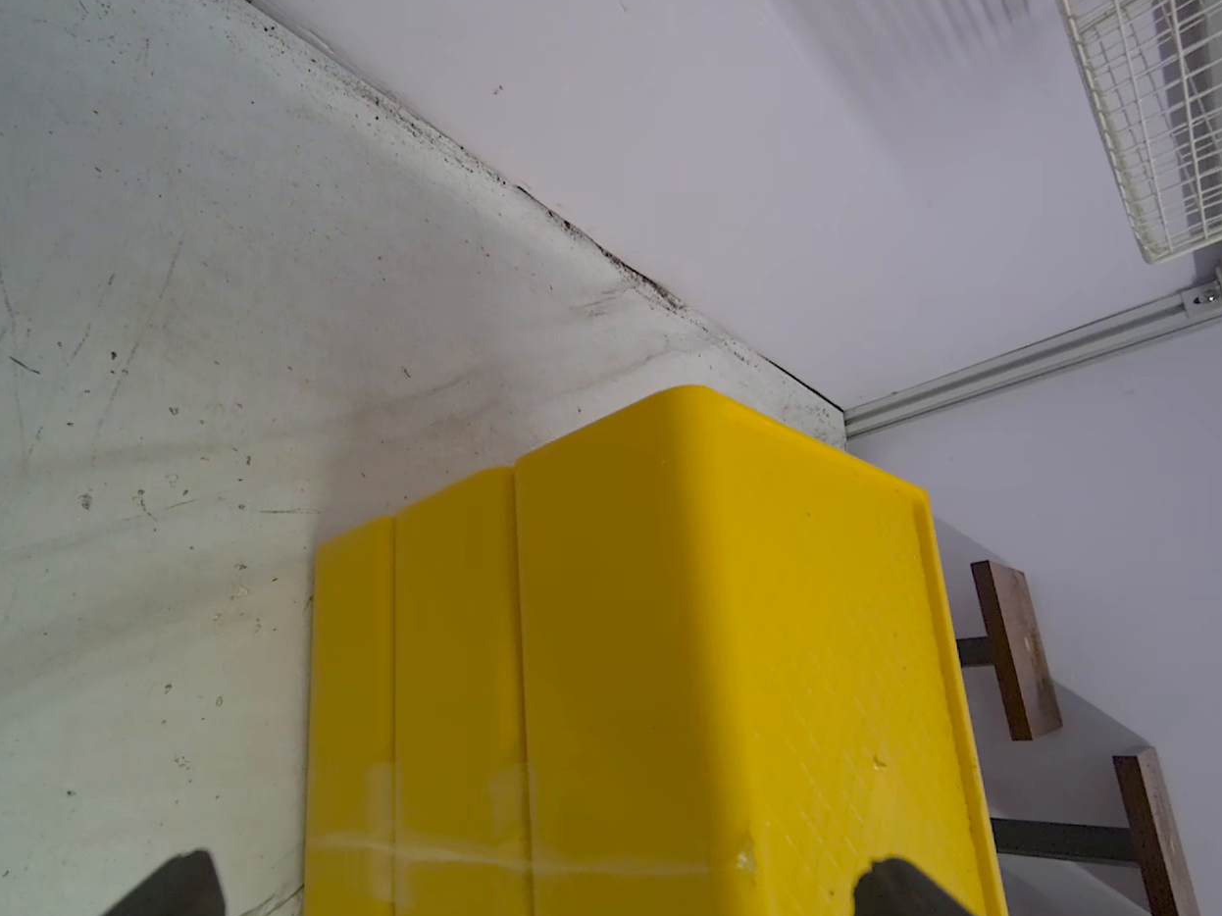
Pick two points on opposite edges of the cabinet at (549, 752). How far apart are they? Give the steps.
Real size ~ 27.8 cm
Endpoints: (309, 752), (976, 752)
Size in pixels = 976 - 309 = 667 px
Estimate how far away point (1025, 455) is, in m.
0.749
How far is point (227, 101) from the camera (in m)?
0.348
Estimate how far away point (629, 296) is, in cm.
57.7
